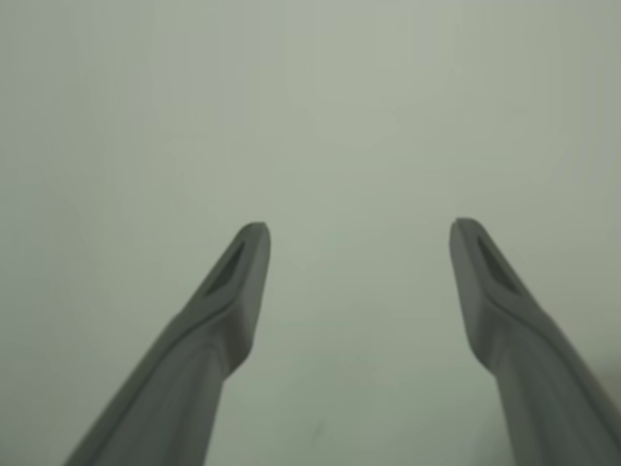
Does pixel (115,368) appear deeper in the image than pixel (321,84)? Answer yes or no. Yes
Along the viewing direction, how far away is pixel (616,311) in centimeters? 44.7 centimeters
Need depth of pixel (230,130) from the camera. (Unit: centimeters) 46.6 centimeters
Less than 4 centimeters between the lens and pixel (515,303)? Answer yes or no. No
